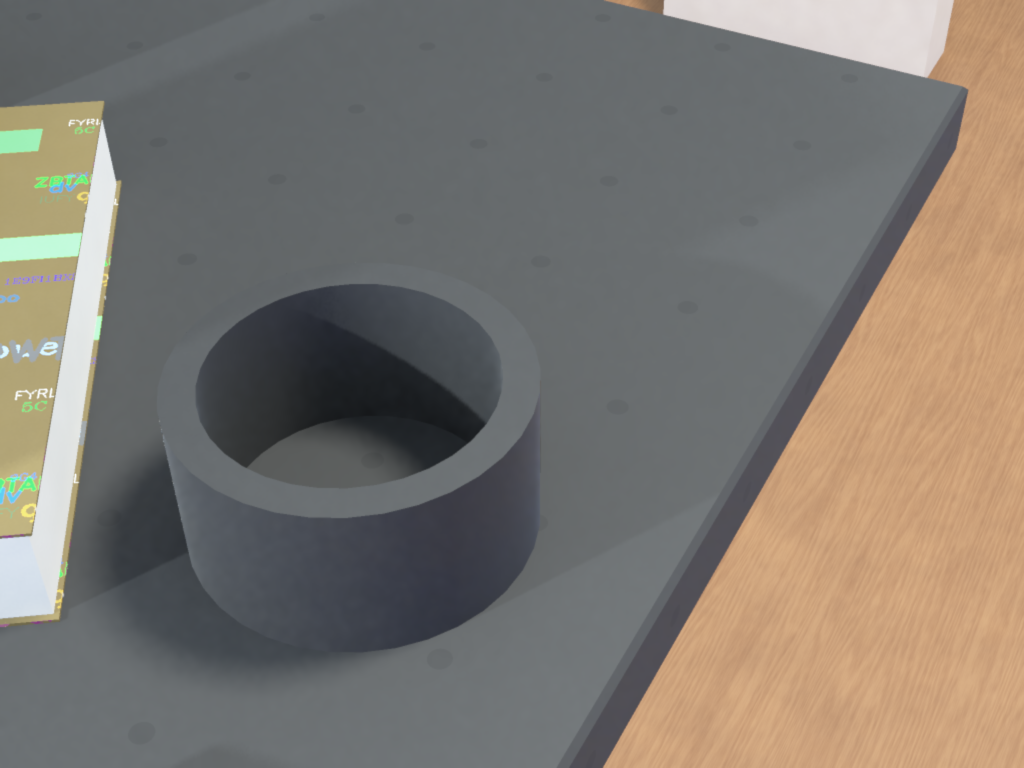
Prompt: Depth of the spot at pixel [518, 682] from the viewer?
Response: 14.6 in

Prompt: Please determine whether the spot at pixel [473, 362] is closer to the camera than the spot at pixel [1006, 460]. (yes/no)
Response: yes

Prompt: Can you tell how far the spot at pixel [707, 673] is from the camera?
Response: 52.1 in

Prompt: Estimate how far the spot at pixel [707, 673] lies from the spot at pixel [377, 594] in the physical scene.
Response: 39.3 in

